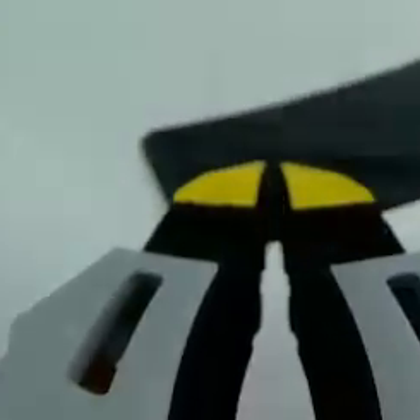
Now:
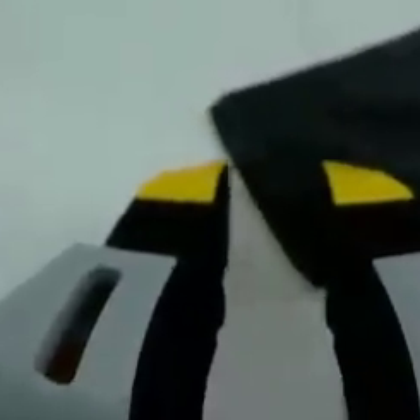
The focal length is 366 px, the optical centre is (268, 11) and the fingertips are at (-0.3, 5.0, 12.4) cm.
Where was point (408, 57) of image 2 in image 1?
[295, 117]
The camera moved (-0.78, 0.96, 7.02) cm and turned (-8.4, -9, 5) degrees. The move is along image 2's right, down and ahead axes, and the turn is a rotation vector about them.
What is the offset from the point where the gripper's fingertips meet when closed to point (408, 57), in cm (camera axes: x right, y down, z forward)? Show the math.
Match in image 1: (295, 117)
Lens distortion: too large to triangulate
Depth by eye ~ 16.8 cm
Right of the camera ~ 6.8 cm
Down from the camera ~ 2.2 cm
Offset = (right, down, depth) - fingertips = (6.8, 2.2, 16.8) - (-0.3, 5.0, 12.4) = (7.1, -2.8, 4.4) cm
Between the fingers? no
